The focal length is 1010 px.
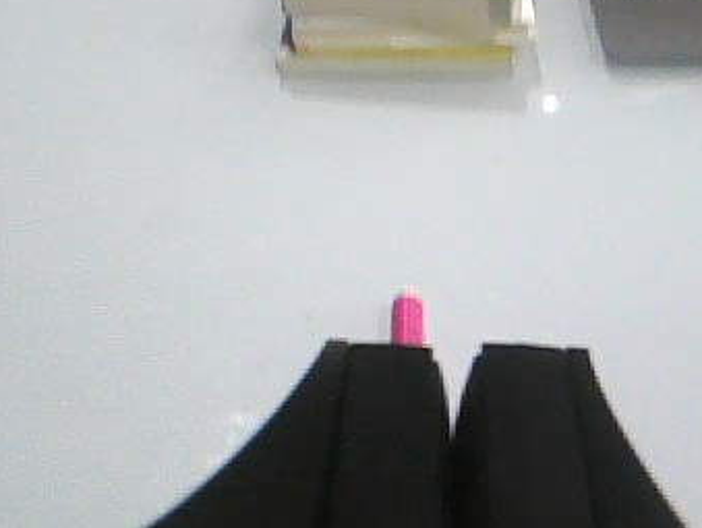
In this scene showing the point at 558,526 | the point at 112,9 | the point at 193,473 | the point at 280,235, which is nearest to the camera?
the point at 558,526

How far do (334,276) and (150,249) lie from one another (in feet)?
0.34

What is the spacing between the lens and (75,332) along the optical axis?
52.5 cm

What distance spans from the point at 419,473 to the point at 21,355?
0.46 metres

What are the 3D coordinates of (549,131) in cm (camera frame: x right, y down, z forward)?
(12.2, -8.1, 61.1)

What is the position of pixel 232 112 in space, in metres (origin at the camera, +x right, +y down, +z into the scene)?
(-0.074, -0.096, 0.646)

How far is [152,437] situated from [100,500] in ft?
0.11

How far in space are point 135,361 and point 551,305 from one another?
0.20 meters

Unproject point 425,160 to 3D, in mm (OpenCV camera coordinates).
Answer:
(44, -61, 599)

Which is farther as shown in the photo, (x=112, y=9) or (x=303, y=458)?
(x=112, y=9)

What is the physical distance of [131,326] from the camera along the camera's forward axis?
0.53 metres

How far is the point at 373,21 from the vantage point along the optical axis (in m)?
0.62

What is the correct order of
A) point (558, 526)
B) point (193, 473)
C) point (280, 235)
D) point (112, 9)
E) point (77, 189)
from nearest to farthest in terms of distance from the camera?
1. point (558, 526)
2. point (193, 473)
3. point (280, 235)
4. point (77, 189)
5. point (112, 9)

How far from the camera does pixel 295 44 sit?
65.0 centimetres

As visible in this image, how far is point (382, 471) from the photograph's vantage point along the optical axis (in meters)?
0.09

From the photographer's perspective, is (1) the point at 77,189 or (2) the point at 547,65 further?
(2) the point at 547,65

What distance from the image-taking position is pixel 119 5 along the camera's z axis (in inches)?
29.72

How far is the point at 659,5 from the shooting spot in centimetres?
69.0

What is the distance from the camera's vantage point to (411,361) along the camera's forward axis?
0.11 metres

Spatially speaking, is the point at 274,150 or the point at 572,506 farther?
the point at 274,150

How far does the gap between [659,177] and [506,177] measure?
3.50 inches

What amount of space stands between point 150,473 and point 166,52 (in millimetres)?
339

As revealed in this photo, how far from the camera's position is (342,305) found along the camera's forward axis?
521mm
